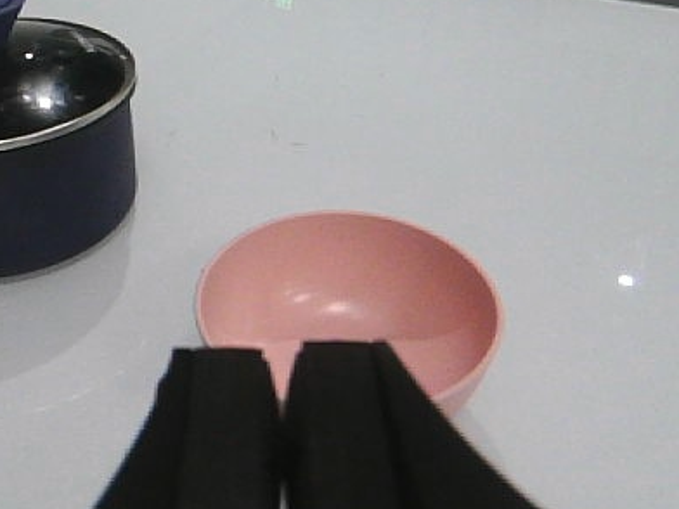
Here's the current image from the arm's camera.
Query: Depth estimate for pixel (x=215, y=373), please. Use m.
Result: 0.102
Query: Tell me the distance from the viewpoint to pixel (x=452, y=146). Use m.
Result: 0.607
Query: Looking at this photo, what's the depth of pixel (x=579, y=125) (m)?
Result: 0.642
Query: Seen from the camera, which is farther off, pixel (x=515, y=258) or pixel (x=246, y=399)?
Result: pixel (x=515, y=258)
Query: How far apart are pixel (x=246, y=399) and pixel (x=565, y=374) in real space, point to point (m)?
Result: 0.360
